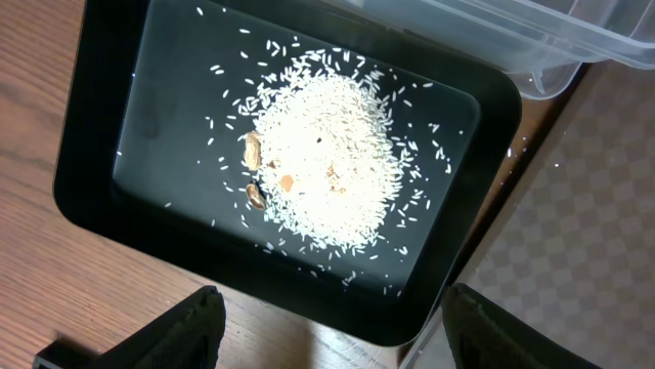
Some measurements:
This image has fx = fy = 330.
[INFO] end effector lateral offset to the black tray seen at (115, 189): 174 mm left
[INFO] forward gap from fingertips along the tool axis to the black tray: 168 mm
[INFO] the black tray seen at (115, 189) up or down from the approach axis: down
